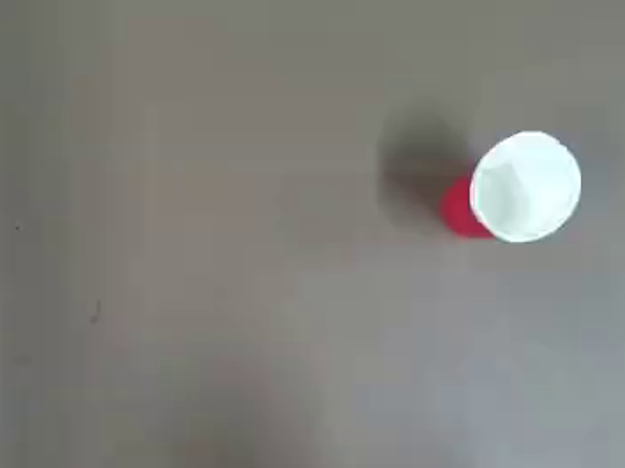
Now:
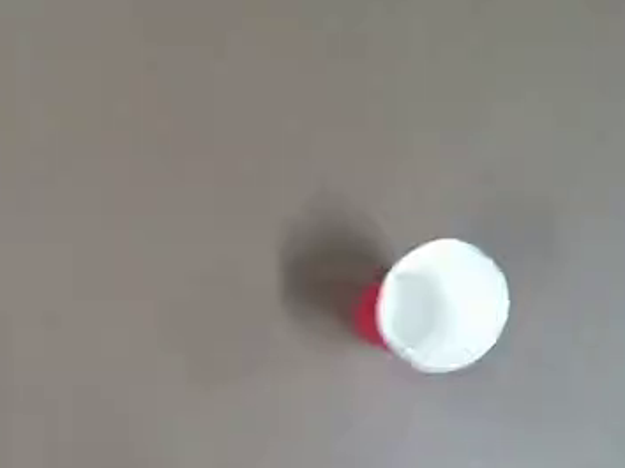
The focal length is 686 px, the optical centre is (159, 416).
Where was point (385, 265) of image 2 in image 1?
[474, 158]
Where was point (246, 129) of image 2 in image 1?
[360, 36]
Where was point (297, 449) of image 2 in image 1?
[377, 314]
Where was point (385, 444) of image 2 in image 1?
[451, 315]
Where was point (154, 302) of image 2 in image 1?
[269, 180]
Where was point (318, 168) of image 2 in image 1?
[418, 74]
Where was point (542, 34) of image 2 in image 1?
out of view
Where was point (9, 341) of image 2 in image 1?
[144, 205]
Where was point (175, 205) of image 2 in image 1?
[294, 98]
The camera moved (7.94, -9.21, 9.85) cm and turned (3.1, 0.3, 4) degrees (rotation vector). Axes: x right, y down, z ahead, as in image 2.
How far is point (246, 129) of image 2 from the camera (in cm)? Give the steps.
Same point in image 1: (360, 36)
Lens distortion: small
Corrected for the turn = (360, 36) rotated by (-3.1, -0.3, -4) degrees = (326, 71)
Shift in x = 326 - 246 = 80 px
Pixels from centre = 326 - 159 = 167 px
Depth = (focal length · move right - pixels from centre · move ahead) / shift = (686 · 7.94 - 167 · 9.85) / 80 = (5446.84 - 1644.95) / 80 = 3801.89 / 80 = 47.5 cm
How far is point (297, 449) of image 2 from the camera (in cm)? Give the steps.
Same point in image 1: (377, 314)
Lens distortion: small
Corrected for the turn = (377, 314) rotated by (-3.1, -0.3, -4) degrees = (365, 337)
Shift in y = 337 - 449 = -112 px
Pixels from centre = 337 - 416 = -79 px
Depth = (focal length · move down - pixels from centre · move ahead) / shift = (686 · (-9.21) - (-79) · 9.85) / (-112) = (-6318.06 - (-778.15)) / (-112) = -5539.91 / (-112) = 49.5 cm
